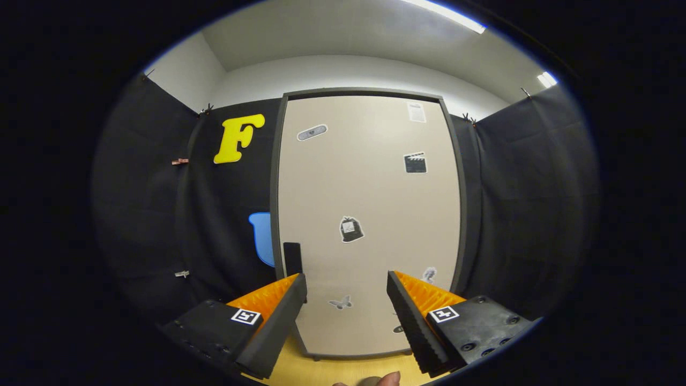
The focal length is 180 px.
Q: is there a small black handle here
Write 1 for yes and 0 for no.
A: 1
